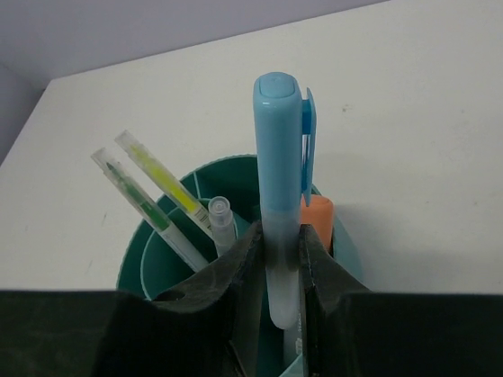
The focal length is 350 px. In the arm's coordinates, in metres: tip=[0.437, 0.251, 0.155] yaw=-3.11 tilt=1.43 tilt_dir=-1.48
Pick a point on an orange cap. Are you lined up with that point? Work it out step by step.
Orange cap: pixel (318, 213)
Where the gripper would land if it went straight down: (364, 303)
Gap right in the picture ≈ 0.009 m (as if seen from straight overhead; perspective puts the point's pixel left of the landing spot)
Gap up in the picture ≈ 0.019 m
Picture right, in the arm's axes = (cos(yaw), sin(yaw)) = (cos(-3.11), sin(-3.11)) = (-1.000, -0.032)
Picture up, in the arm's axes = (-sin(yaw), cos(yaw)) = (0.032, -1.000)
Move = gap right × picture right + gap up × picture up = 0.009 × (-1.000, -0.032) + 0.019 × (0.032, -1.000) = (-0.008, -0.019) m
New position = tip + move = (0.437, 0.251) + (-0.008, -0.019) = (0.429, 0.232) m
Length of the move = √((-0.008)² + (-0.019)²) = 0.021 m
Lined up (within 0.02 m)? 0.021 ≥ 0.02, so no
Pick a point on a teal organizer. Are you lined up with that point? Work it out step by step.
Teal organizer: pixel (150, 269)
Where the gripper would land if it went straight down: (364, 303)
Gap right in the picture ≈ -0.089 m
Gap up in the picture ≈ 0.001 m
Picture right, in the arm's axes = (cos(yaw), sin(yaw)) = (cos(-3.11), sin(-3.11)) = (-1.000, -0.032)
Picture up, in the arm's axes = (-sin(yaw), cos(yaw)) = (0.032, -1.000)
Move = gap right × picture right + gap up × picture up = -0.089 × (-1.000, -0.032) + 0.001 × (0.032, -1.000) = (0.089, 0.002) m
New position = tip + move = (0.437, 0.251) + (0.089, 0.002) = (0.526, 0.253) m
Length of the move = √(0.089² + 0.002²) = 0.089 m
Lined up (within 0.02 m)? 0.089 ≥ 0.02, so no
